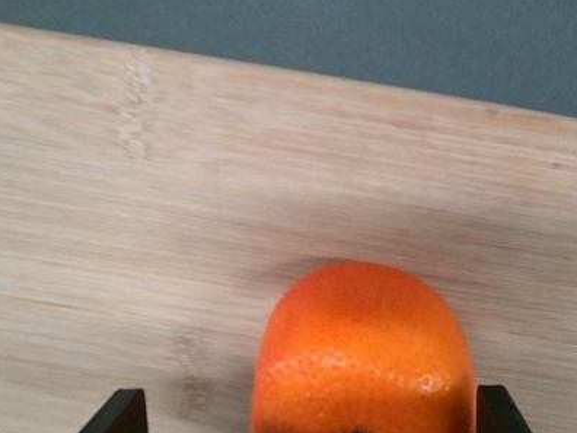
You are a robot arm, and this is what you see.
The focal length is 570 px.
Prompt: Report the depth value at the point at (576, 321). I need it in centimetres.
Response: 18.0 cm

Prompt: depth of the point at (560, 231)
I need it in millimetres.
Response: 174 mm

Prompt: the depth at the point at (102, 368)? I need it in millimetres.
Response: 214 mm

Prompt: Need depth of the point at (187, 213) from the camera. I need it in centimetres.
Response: 19.3 cm

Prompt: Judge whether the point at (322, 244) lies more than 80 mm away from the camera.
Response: Yes

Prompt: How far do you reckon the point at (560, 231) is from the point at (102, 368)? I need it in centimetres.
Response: 16.8 cm

